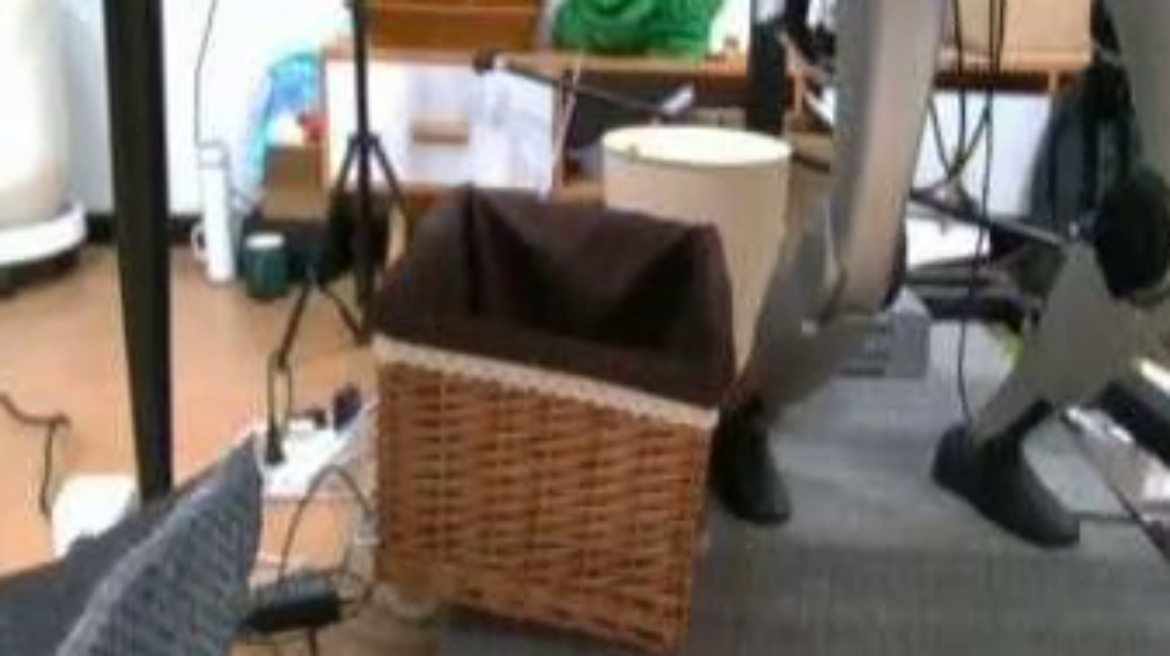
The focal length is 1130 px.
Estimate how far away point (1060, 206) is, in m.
2.307
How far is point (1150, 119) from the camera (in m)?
1.057
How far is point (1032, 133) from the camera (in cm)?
237.0
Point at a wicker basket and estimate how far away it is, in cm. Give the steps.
Pixel: (539, 491)
Opposite edges: (378, 464), (698, 531)
Size in the image = sqrt((698 - 378)**2 + (531 - 464)**2) = 327 px
True size ~ 29.0 cm
Distance from the camera = focal length * true size / size in the image = 1130 * 29.0 / 327 = 100.2 cm
